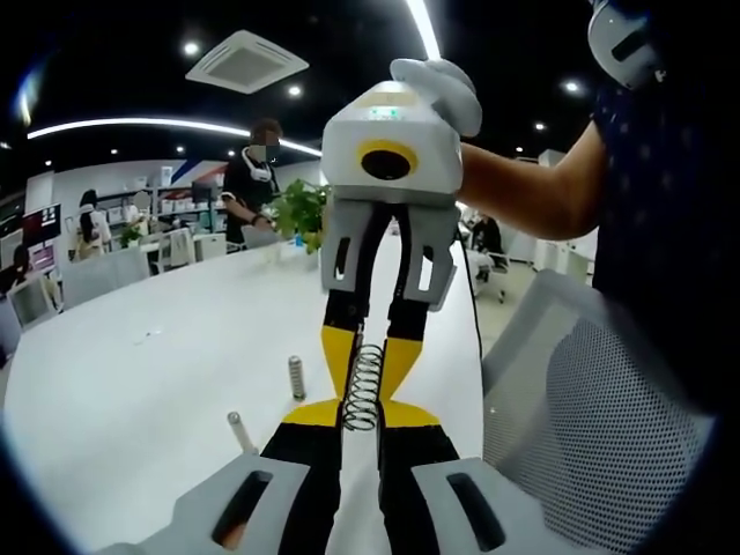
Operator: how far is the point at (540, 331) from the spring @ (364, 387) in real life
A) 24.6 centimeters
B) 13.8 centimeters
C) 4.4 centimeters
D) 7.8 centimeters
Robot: A
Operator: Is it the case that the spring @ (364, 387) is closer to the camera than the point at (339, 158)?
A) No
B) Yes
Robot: A
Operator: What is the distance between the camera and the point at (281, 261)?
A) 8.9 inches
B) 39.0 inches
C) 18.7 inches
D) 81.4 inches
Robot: B
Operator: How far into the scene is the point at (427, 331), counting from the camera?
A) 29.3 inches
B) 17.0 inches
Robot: B
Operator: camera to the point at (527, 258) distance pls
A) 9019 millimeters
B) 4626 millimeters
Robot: B
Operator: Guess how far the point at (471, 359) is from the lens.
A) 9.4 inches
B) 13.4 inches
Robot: B
